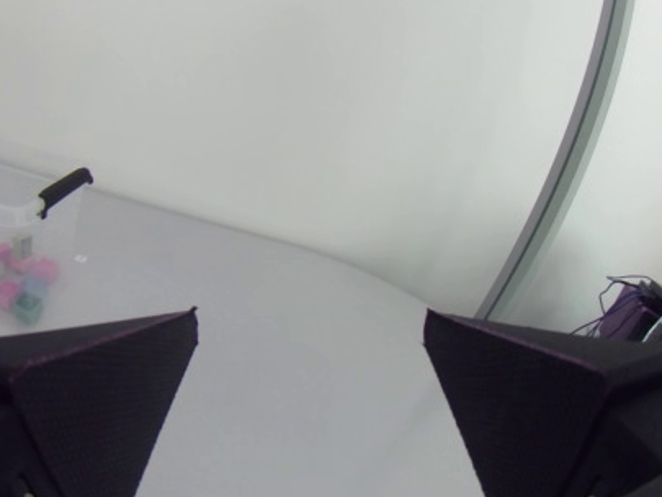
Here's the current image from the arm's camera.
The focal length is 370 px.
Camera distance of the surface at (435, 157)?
795 millimeters.
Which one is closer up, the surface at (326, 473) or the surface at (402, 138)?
The surface at (326, 473).
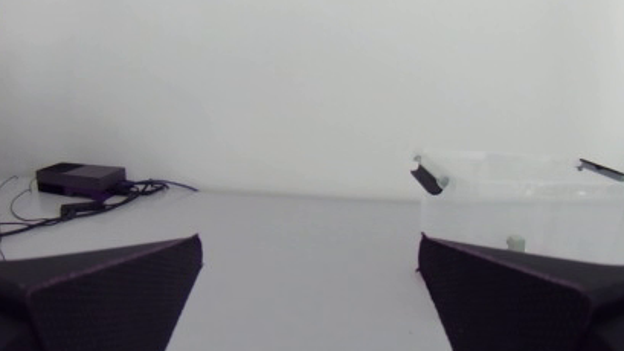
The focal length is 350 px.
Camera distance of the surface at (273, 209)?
722 millimeters.
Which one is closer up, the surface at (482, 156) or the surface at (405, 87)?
The surface at (482, 156).
